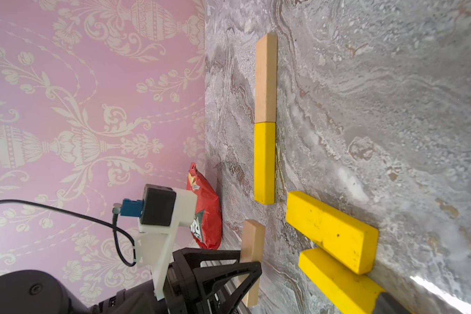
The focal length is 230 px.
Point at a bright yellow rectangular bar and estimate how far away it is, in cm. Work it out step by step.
Pixel: (353, 292)
Edge pixels: (336, 305), (366, 276)
Size in the image = √((366 − 336)² + (305 − 276)²) = 42 px
Actual size ≈ 3.0 cm
Distance = focal length × actual size / size in the image = 230 × 3.0 / 42 = 16.4 cm
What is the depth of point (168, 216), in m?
0.212
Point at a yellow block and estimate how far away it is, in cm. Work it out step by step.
Pixel: (346, 238)
Edge pixels: (322, 247), (340, 211)
Size in the image = √((340 − 322)² + (247 − 211)²) = 40 px
Actual size ≈ 3.1 cm
Distance = focal length × actual size / size in the image = 230 × 3.1 / 40 = 17.8 cm
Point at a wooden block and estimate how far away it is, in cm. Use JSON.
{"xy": [266, 45], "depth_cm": 25.6}
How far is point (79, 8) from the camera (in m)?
0.484
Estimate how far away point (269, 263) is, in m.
0.301
